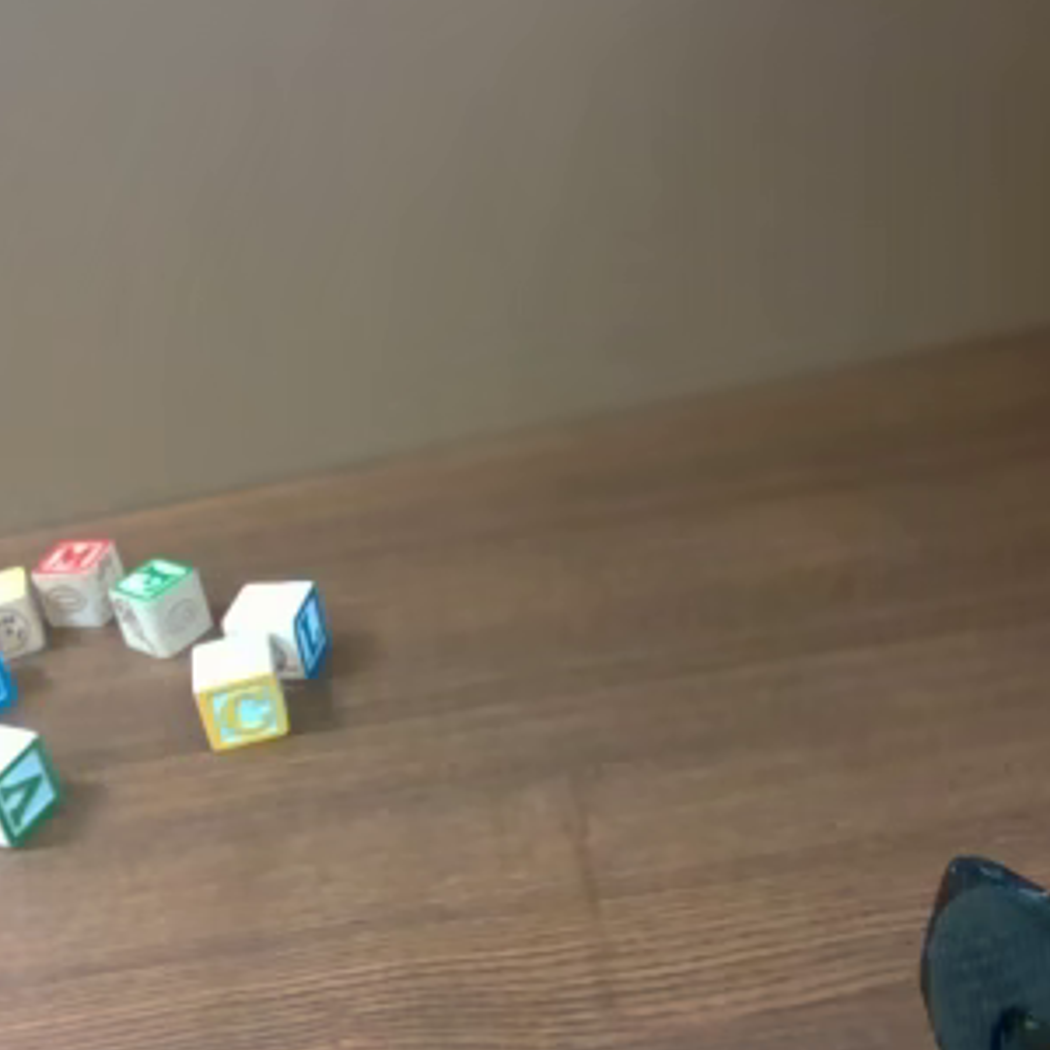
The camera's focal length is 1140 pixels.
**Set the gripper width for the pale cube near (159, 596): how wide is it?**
38 millimeters

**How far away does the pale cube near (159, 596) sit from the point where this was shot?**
486 millimeters

